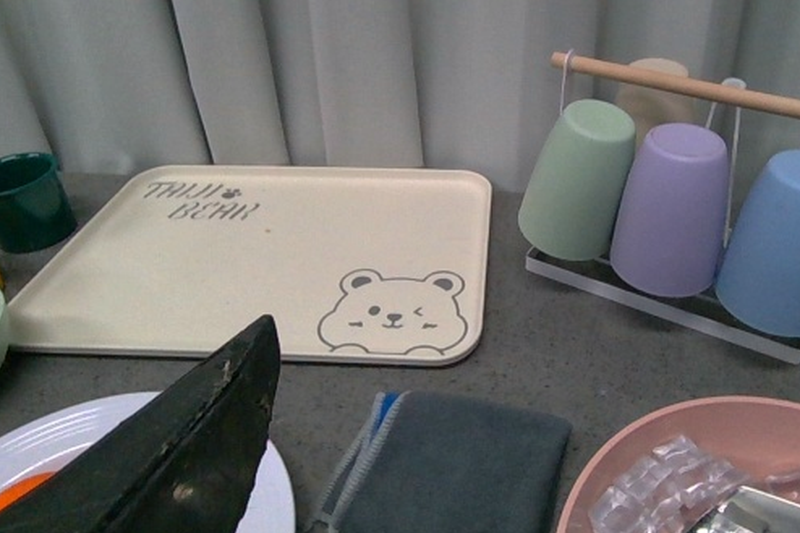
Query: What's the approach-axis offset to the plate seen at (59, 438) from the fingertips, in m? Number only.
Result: 0.196
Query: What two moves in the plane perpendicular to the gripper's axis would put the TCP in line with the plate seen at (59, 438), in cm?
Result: left 27.6 and down 27.3
